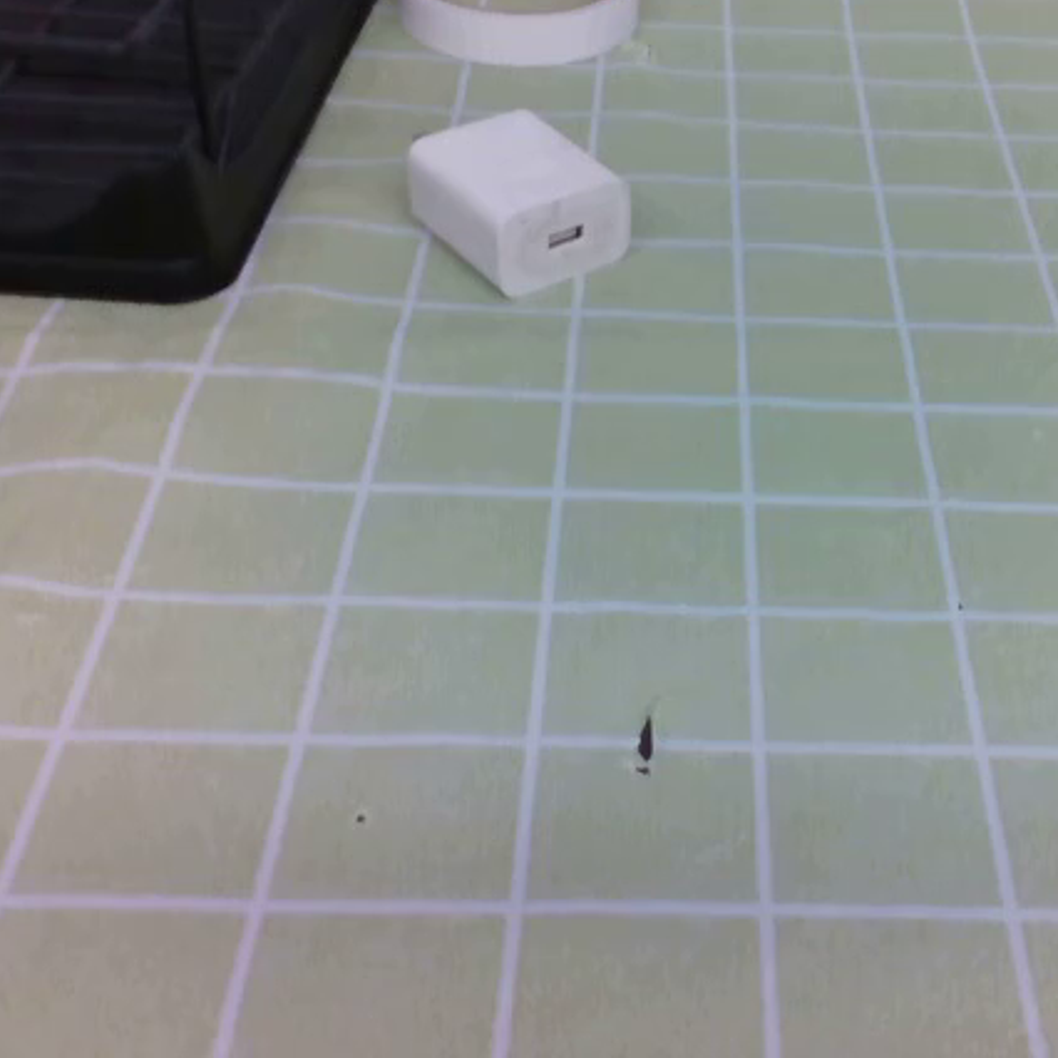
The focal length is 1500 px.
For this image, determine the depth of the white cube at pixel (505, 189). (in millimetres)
446 millimetres
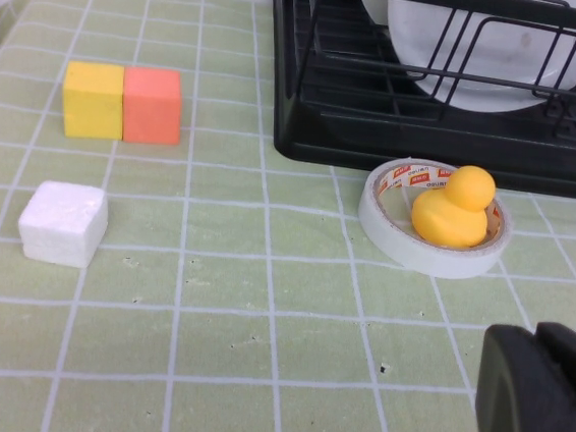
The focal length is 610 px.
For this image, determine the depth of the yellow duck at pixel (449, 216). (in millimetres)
390 millimetres
